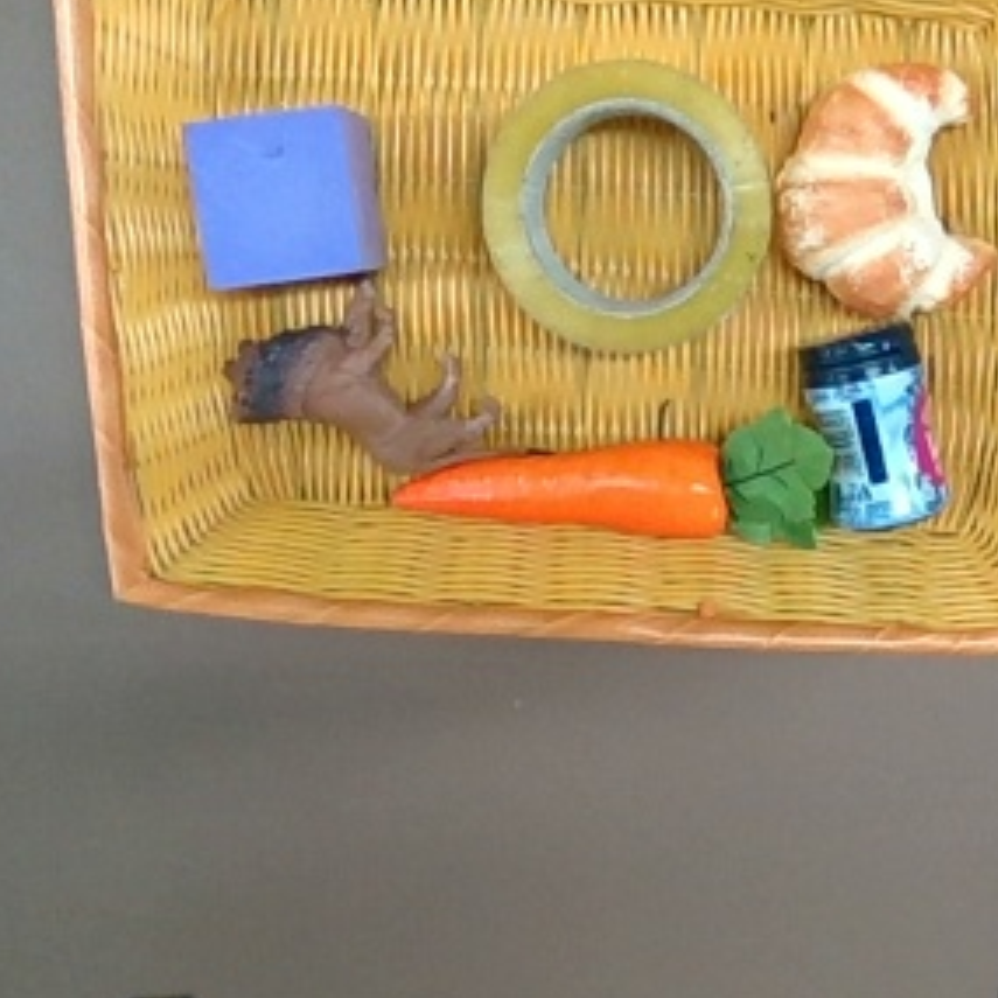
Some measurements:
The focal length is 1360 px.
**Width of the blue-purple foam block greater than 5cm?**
yes

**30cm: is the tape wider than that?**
no

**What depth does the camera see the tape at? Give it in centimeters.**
52.6cm

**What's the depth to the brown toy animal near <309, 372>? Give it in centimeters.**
55.4cm

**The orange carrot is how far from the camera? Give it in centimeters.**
56.3cm

